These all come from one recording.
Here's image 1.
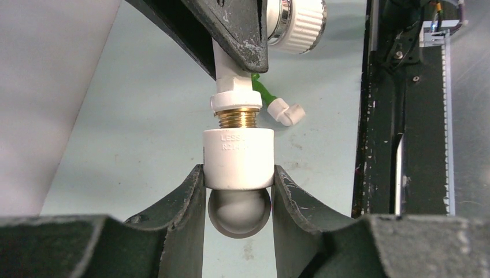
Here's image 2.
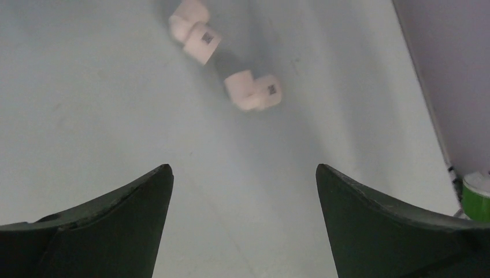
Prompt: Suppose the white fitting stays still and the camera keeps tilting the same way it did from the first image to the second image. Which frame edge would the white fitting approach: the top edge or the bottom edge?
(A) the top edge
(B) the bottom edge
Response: (A) the top edge

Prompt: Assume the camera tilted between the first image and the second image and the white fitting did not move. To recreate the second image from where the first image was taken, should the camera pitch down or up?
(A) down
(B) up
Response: (A) down

